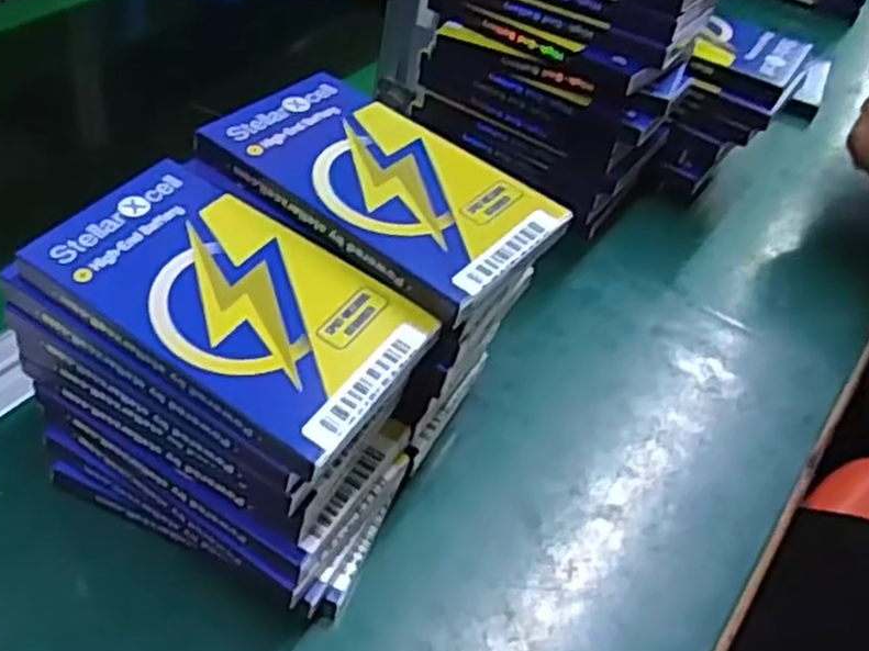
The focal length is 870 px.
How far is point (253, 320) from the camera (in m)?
0.302
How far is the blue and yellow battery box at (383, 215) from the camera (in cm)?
35.1
